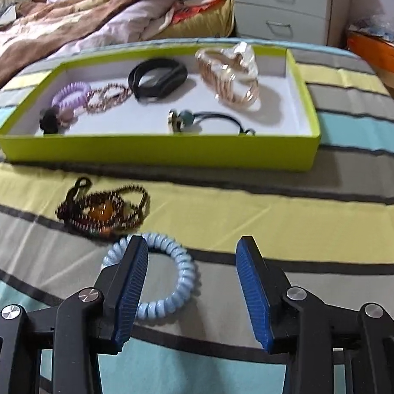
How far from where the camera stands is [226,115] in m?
0.218

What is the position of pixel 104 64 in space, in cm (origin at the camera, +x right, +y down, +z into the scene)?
(-11.0, -15.8, 27.8)

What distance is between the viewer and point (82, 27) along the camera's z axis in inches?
27.59

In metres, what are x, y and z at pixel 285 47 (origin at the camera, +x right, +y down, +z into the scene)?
(0.125, -0.205, 0.314)

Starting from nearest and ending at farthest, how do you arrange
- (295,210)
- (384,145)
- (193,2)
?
(295,210), (384,145), (193,2)

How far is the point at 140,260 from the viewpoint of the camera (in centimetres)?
10.5

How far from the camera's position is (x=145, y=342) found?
0.122m

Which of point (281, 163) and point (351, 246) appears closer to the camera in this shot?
point (351, 246)

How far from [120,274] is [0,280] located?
5.01 inches

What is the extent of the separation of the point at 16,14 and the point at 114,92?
8.016 ft

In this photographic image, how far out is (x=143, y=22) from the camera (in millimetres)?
682

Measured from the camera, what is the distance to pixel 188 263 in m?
0.142

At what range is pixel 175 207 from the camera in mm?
172

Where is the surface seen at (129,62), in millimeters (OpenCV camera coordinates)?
(-78, -155, 274)

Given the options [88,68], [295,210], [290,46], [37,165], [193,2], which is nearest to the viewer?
[295,210]

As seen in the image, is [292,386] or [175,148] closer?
[292,386]

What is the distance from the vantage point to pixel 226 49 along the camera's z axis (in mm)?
241

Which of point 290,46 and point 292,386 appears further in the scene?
point 290,46

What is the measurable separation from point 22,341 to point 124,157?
152mm

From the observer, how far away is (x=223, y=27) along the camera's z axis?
2.914 ft

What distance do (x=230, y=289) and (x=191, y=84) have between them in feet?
0.678

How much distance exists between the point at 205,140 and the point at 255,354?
0.128 m

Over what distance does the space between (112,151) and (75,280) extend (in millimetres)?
95
